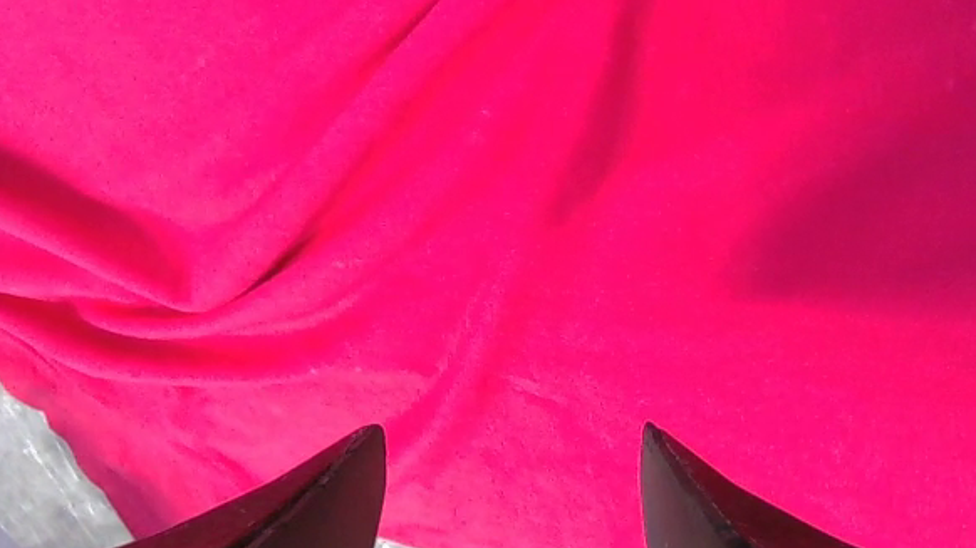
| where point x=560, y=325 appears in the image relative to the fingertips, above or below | above |
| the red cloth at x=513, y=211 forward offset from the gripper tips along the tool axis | 2.6 inches |
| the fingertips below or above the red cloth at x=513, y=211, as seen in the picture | below |
